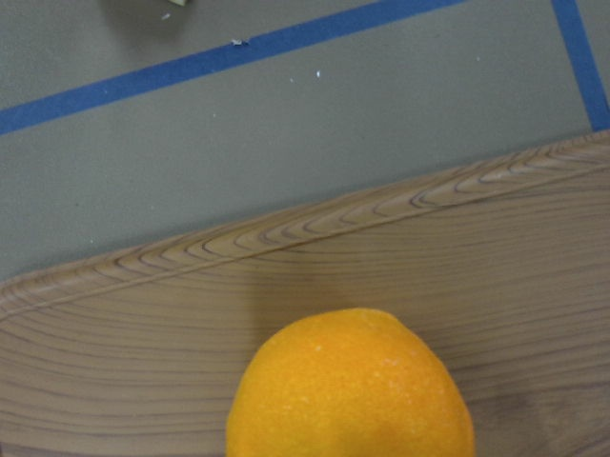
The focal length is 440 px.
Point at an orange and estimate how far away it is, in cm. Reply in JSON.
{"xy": [344, 385], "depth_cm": 12.2}
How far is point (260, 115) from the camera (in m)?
0.184
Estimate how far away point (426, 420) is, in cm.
12.3
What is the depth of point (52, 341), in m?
0.167
